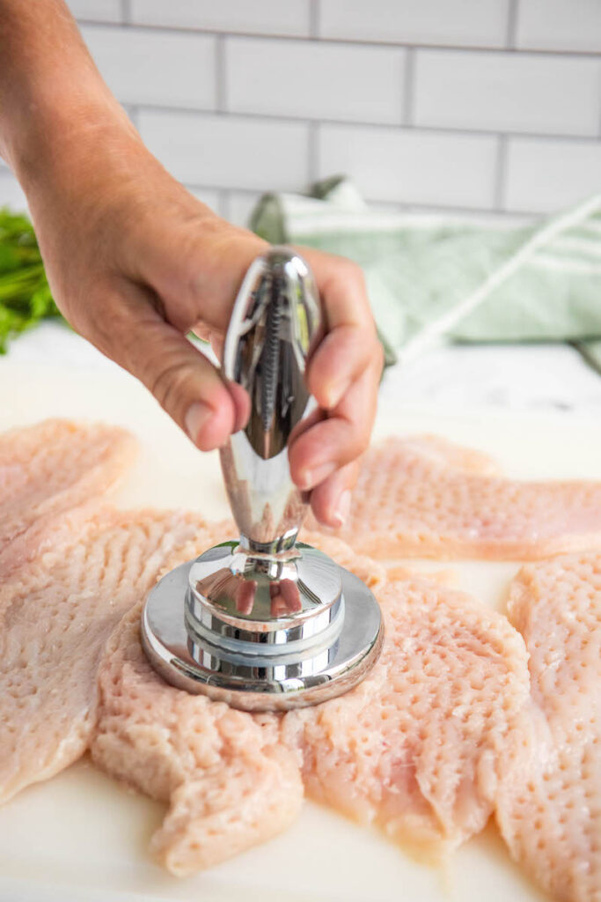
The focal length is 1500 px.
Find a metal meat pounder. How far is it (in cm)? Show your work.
Pixel: (264, 575)
Endpoints: (257, 709), (274, 247)
Apparent size = sqrt((274 - 257)^2 + (709 - 247)^2) = 462 px
Real size ≈ 16.6 cm
Distance from the camera = focal length * real size / apparent size = 1500 * 16.6 / 462 = 53.9 cm
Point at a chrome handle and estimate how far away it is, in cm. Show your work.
Pixel: (272, 396)
Endpoints: (261, 550), (277, 247)
Apparent size = sqrt((277 - 261)^2 + (550 - 247)^2) = 303 px
Real size ≈ 10.1 cm
Distance from the camera = focal length * real size / apparent size = 1500 * 10.1 / 303 = 50.0 cm
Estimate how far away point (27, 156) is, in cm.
63.7
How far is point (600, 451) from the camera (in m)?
0.76
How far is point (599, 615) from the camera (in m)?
0.59
